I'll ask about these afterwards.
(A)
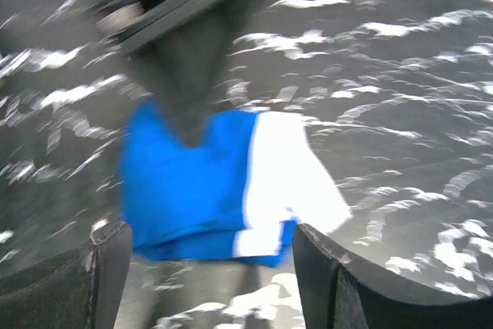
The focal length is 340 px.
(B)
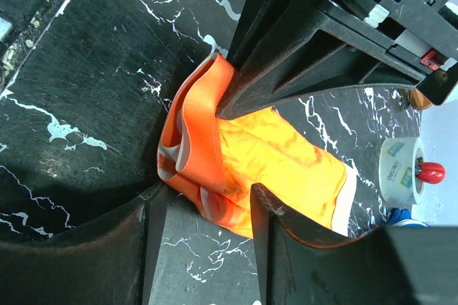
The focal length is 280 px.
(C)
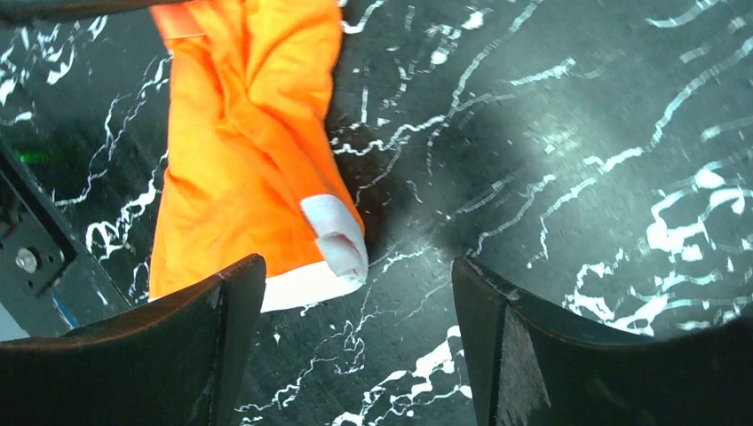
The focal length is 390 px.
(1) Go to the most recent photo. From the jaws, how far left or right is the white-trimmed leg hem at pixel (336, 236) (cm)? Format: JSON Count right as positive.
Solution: {"right_cm": -0.9}
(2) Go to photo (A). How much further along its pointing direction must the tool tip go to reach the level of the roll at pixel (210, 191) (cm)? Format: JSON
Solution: {"answer_cm": 4.3}
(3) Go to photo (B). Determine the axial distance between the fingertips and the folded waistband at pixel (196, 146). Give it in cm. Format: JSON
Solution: {"answer_cm": 0.8}
